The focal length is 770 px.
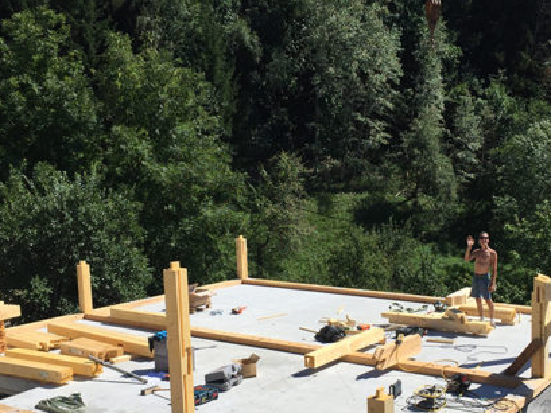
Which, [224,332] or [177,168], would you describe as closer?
[224,332]

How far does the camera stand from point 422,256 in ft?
98.7

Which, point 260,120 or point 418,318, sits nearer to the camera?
point 418,318

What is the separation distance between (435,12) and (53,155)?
27.0 metres

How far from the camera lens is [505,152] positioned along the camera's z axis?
34.0 m

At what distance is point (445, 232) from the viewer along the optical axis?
3678 cm

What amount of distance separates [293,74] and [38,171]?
20.0 m

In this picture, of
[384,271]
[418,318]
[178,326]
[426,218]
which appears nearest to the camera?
[178,326]

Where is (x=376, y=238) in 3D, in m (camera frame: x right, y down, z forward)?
(3.89, 1.25, 29.48)

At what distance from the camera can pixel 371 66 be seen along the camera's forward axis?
39.7 meters

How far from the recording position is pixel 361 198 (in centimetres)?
3789

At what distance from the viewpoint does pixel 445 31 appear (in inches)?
1814

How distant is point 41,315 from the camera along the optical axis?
21468 millimetres

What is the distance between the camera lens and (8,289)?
21547 mm

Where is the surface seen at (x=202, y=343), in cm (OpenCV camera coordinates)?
(-120, 228, 1274)

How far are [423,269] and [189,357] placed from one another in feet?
65.8

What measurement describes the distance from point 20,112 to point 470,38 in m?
30.4

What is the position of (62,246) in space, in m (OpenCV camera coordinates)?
(-5.93, 1.14, 21.68)

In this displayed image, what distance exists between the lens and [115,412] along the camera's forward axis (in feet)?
32.0

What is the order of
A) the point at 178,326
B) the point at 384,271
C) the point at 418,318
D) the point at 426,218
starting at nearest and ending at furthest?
1. the point at 178,326
2. the point at 418,318
3. the point at 384,271
4. the point at 426,218

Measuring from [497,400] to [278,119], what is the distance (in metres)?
32.6

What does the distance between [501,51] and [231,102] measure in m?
19.6

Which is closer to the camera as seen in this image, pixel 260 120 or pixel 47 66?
pixel 47 66
